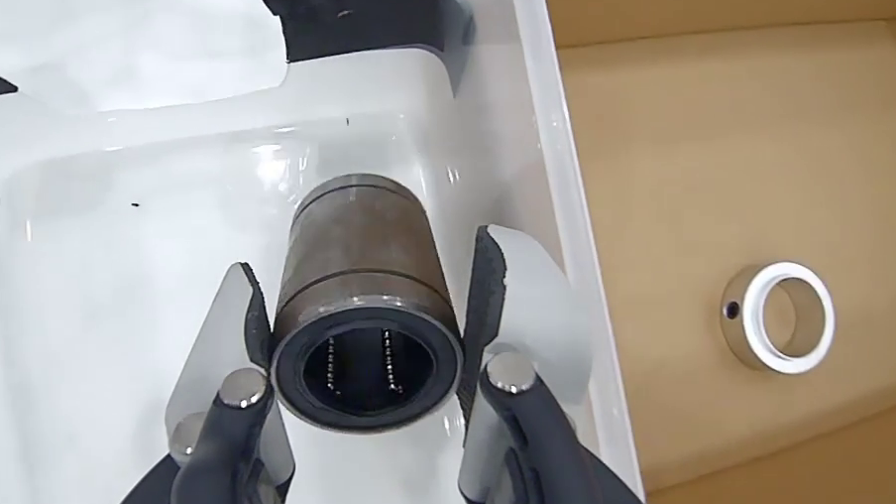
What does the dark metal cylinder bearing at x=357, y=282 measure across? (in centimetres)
About 4.2 cm.

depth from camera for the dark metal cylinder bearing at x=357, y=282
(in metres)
About 0.109 m.

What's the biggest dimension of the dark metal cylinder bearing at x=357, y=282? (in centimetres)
About 7.3 cm.

